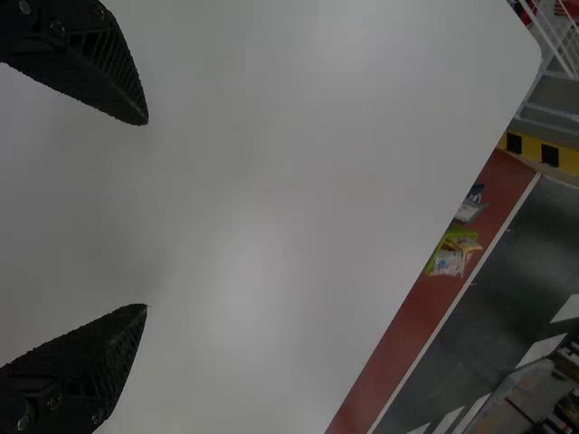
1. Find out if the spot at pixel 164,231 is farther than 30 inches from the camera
no
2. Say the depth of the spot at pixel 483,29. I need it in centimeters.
approx. 35.8 centimeters
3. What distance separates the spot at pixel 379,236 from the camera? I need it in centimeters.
approx. 43.7 centimeters
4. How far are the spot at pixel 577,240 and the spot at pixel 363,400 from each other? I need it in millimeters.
approx. 3137 millimeters
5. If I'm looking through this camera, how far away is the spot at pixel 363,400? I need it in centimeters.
approx. 292.2 centimeters
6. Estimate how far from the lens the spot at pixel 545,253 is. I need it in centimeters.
approx. 359.7 centimeters
